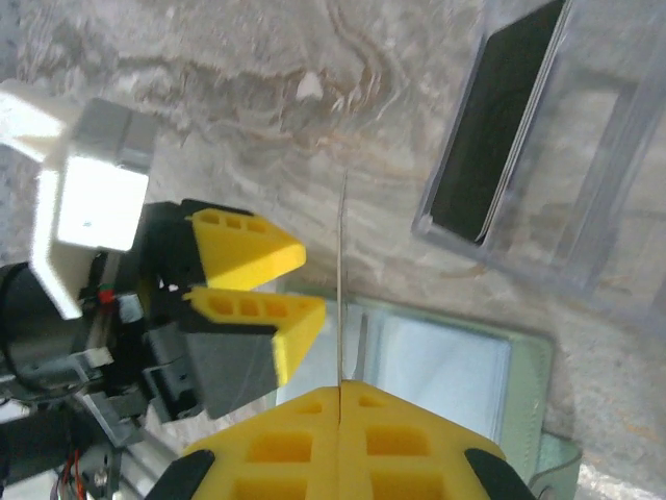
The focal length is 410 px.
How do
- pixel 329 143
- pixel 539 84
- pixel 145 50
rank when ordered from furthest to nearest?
pixel 145 50 → pixel 329 143 → pixel 539 84

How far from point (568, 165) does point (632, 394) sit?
0.316 feet

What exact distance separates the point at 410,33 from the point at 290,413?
0.207 metres

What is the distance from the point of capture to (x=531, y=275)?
0.594 feet

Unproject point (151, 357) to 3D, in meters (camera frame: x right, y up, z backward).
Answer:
(-0.073, -0.043, -0.161)

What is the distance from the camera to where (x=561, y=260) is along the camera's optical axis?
17.4 centimetres

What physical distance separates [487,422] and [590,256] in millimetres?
87

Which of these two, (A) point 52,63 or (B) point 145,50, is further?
(A) point 52,63

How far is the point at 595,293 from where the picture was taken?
16.7cm

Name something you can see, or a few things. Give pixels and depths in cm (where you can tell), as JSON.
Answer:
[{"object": "card holder", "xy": [437, 380], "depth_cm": 20.3}, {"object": "worktop", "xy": [209, 83], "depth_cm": 31.1}, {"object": "credit card", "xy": [340, 280]}, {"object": "tray", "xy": [598, 219], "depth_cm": 16.6}]

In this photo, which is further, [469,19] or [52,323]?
[469,19]

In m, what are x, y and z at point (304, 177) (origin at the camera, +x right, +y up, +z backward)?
(-0.019, 0.046, -0.257)

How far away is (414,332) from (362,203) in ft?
0.252

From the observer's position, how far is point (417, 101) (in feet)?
0.697

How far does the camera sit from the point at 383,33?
22.4 cm

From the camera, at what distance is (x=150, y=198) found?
360mm

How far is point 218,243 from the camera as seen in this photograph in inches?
8.29

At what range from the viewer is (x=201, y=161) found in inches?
12.49
